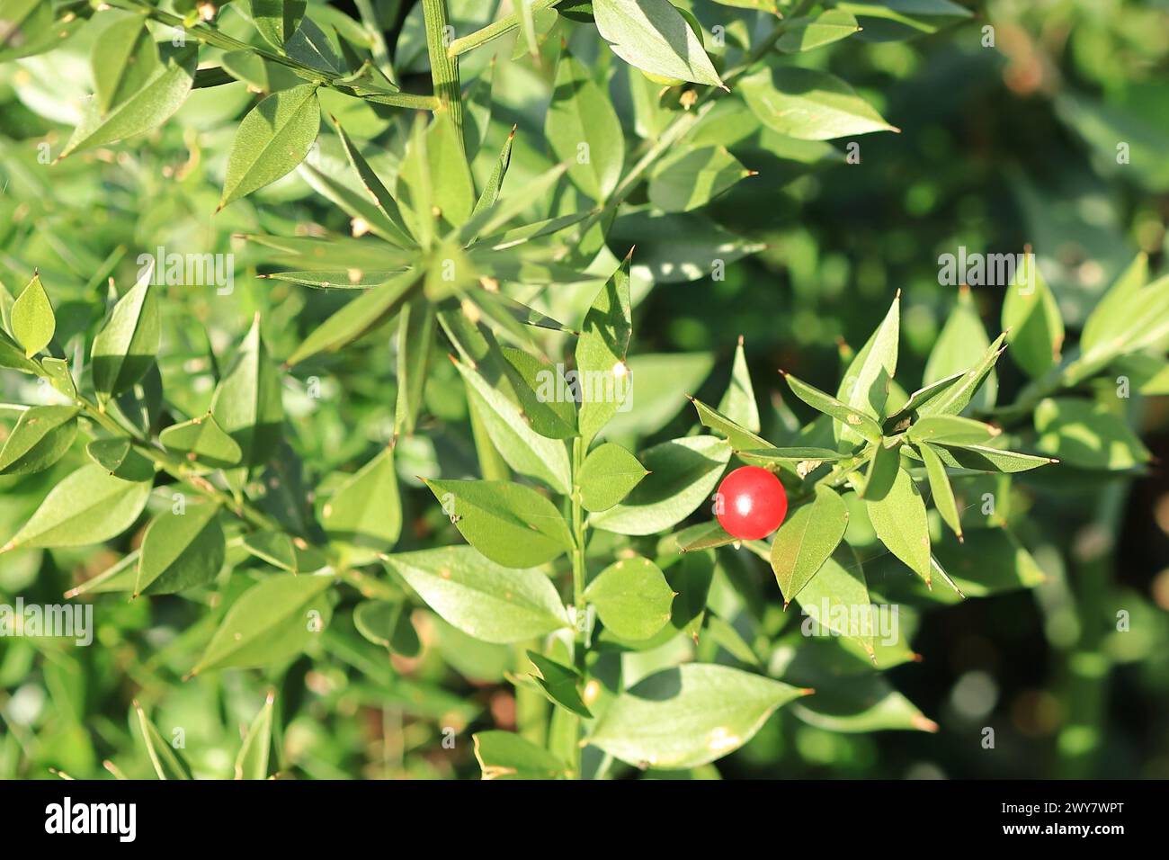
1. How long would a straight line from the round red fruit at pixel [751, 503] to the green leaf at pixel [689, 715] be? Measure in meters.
0.042 m
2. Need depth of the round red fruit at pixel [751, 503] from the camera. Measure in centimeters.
20.1 cm
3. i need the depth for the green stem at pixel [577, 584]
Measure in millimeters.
222 mm
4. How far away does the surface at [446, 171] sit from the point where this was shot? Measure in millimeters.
183 mm
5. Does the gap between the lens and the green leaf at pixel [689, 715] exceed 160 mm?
yes
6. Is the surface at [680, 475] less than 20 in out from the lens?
yes
